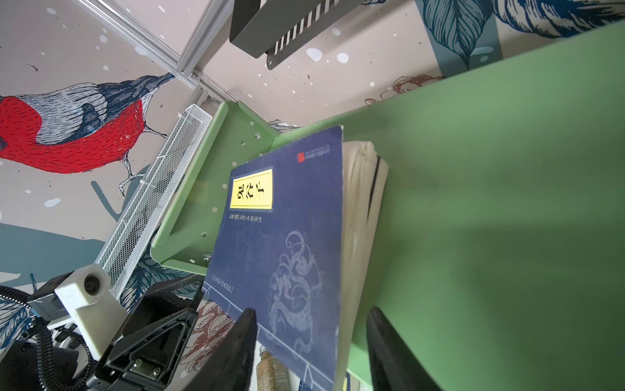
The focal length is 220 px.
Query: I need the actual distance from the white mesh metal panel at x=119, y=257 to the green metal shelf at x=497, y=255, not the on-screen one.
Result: ~683 mm
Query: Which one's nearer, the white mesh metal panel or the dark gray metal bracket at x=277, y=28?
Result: the dark gray metal bracket
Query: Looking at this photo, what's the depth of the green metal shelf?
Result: ~106 mm
